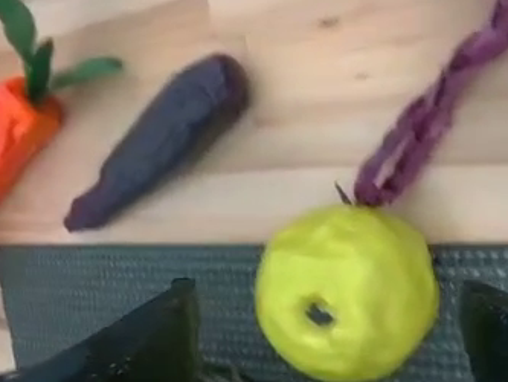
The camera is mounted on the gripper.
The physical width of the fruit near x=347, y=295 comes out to 8 cm.
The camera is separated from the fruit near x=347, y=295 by 19 cm.
